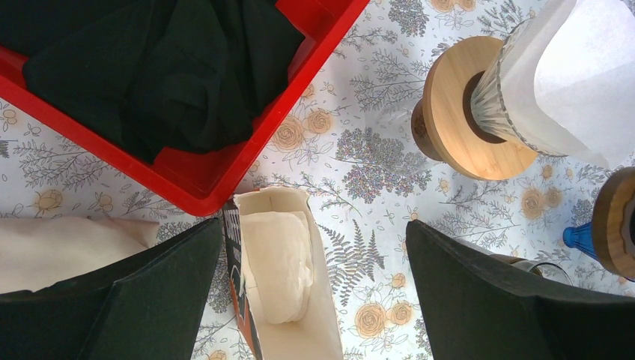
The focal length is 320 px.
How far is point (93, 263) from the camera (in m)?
0.247
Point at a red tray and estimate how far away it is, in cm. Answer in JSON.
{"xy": [192, 179], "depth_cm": 32.4}
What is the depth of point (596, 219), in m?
0.274
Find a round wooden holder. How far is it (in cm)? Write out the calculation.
Pixel: (488, 157)
Opposite edges: (445, 51), (485, 179)
Size in the image = √((485 - 445)² + (179 - 51)²) = 134 px
Actual size ≈ 10.7 cm
Depth = focal length × actual size / size in the image = 320 × 10.7 / 134 = 25.6 cm
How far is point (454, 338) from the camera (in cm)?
9.8
